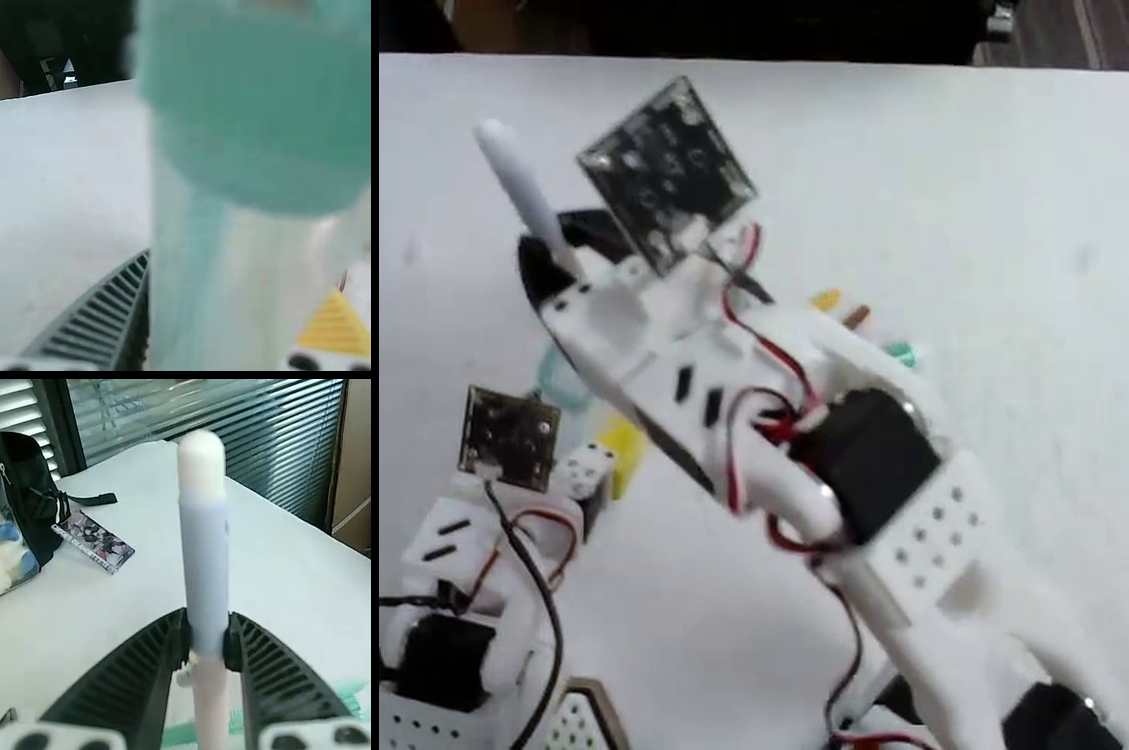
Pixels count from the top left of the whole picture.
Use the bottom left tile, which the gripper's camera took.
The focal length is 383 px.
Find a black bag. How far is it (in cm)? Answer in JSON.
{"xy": [2, 481], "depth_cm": 41.9}
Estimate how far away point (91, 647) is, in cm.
42.7
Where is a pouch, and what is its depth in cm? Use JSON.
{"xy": [355, 702], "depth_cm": 38.2}
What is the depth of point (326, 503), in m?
1.354
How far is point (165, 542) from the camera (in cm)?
55.2
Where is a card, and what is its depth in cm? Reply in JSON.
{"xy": [95, 536], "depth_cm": 51.8}
